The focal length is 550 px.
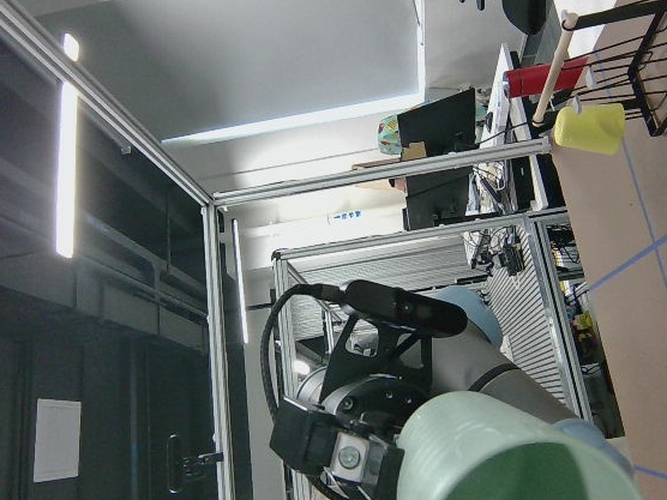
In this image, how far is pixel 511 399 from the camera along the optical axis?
403 millimetres

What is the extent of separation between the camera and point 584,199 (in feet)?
4.047

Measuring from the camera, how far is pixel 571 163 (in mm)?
1283

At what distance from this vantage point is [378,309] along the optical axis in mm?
355

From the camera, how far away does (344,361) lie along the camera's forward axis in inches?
14.93

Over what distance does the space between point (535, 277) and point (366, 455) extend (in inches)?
71.45

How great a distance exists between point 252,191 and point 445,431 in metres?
1.391

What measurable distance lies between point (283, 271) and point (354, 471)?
1.892 metres

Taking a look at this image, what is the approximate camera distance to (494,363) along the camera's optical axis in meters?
0.429

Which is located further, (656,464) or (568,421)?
(656,464)

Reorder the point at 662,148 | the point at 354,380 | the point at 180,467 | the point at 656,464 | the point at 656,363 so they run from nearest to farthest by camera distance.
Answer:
the point at 354,380 < the point at 662,148 < the point at 656,363 < the point at 656,464 < the point at 180,467

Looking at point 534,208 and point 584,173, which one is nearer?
point 584,173

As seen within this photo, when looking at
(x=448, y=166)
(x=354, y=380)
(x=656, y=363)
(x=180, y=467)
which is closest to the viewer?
(x=354, y=380)

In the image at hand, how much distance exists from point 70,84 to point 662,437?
130.5 centimetres

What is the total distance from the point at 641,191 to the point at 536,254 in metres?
0.965

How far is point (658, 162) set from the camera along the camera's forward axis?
86.7 centimetres

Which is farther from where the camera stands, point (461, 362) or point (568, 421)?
point (461, 362)

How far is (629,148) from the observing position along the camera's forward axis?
0.960 m

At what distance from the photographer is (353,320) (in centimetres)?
37.7

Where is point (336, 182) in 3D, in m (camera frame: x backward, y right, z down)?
(-1.525, 0.009, -0.185)

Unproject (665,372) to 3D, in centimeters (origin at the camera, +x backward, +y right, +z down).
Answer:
(-97.7, 59.6, 22.0)

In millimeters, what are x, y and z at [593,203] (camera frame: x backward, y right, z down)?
(-1187, 566, -102)

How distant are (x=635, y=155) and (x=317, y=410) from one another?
90.1 cm
